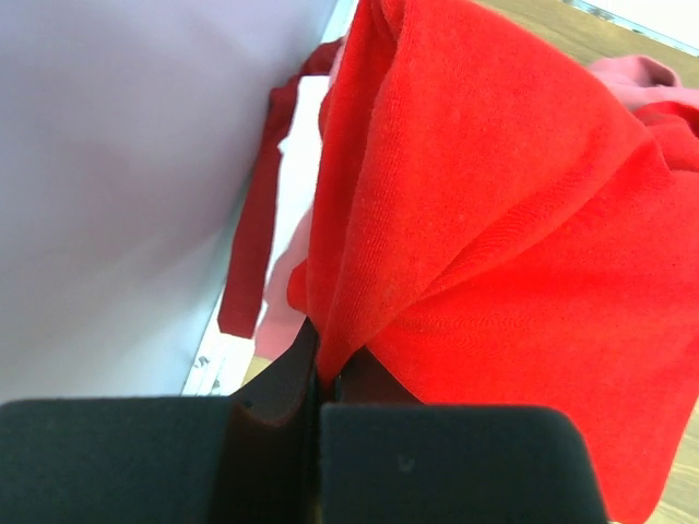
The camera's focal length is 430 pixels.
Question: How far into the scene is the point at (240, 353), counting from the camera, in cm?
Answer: 34.7 cm

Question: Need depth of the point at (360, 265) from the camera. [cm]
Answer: 10.2 cm

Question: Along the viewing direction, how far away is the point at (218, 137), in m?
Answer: 0.231 m

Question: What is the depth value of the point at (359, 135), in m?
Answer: 0.131 m

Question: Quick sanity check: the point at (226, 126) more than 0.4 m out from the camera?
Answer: No

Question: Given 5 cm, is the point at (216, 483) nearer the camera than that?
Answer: Yes

